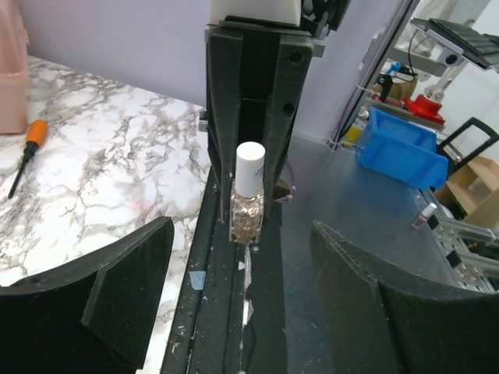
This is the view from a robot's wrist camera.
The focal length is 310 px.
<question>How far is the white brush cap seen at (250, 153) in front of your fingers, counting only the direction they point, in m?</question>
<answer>0.041 metres</answer>
